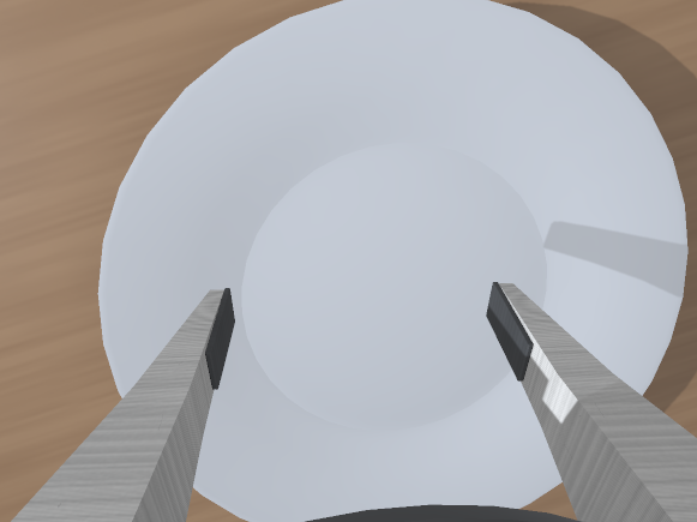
Prompt: camera to the plate at (392,249) distance pls
Response: 20.4 centimeters

Prompt: camera to pixel (409,177) distance pls
Response: 19.4 centimeters

Prompt: camera to pixel (295,516) distance pls
Response: 22.6 centimeters

Prompt: camera to pixel (42,7) distance pls
Response: 16.0 centimeters

Prompt: camera to pixel (674,72) distance pls
Response: 19.8 centimeters

Prompt: camera to pixel (452,179) distance pls
Response: 19.7 centimeters

